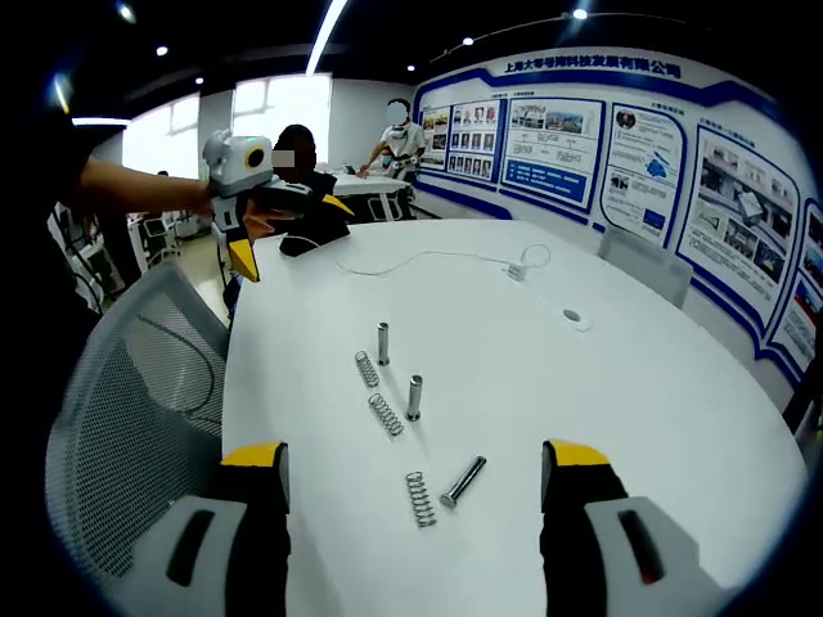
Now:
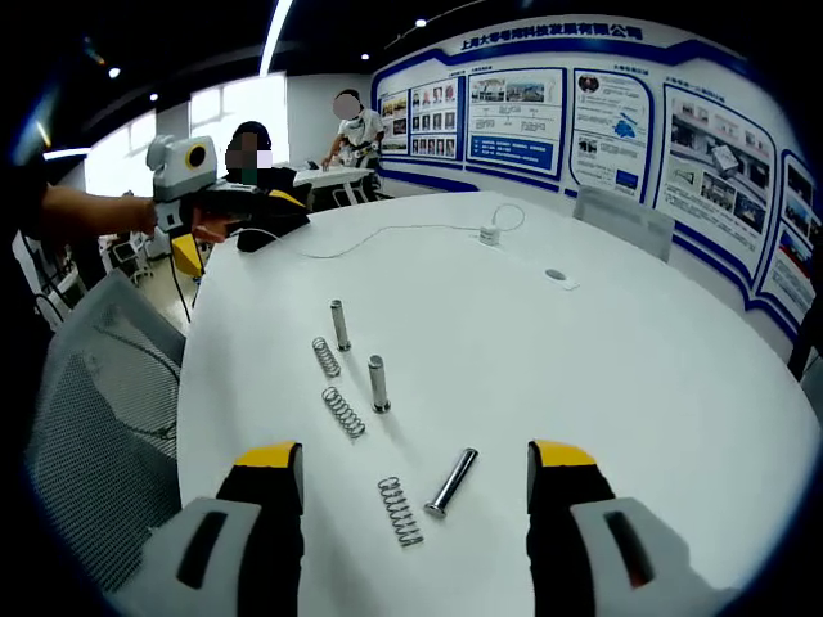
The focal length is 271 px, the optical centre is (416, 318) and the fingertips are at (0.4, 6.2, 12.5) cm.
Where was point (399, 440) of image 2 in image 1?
[424, 443]
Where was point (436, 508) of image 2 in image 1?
[450, 498]
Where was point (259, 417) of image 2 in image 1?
[297, 415]
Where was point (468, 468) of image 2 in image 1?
[478, 472]
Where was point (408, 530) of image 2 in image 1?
[425, 514]
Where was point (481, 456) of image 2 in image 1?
[488, 464]
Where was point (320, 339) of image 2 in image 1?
[363, 353]
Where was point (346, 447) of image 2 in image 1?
[385, 444]
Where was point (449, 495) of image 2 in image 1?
[461, 490]
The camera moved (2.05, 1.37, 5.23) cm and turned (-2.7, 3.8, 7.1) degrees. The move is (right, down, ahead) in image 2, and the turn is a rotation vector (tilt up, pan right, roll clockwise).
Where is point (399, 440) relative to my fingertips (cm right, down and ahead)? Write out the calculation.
Same point in image 1: (424, 443)
Lens distortion: too large to triangulate
Depth ≈ 20.3 cm
Right of the camera ≈ -1.4 cm
Down from the camera ≈ 9.8 cm
From the fingertips = (right, down, depth) - fingertips = (-1.4, 9.8, 20.3) - (0.4, 6.2, 12.5) = (-1.8, 3.6, 7.8) cm
Would closing now pinch that exact spot? no
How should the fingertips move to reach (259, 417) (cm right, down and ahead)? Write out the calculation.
Same point in image 1: (297, 415)
Lens distortion: too large to triangulate
Depth ≈ 21.0 cm
Right of the camera ≈ -14.6 cm
Down from the camera ≈ 9.2 cm
From the fingertips = (right, down, depth) - fingertips = (-14.6, 9.2, 21.0) - (0.4, 6.2, 12.5) = (-15.0, 3.0, 8.5) cm
Would closing now pinch that exact spot? no
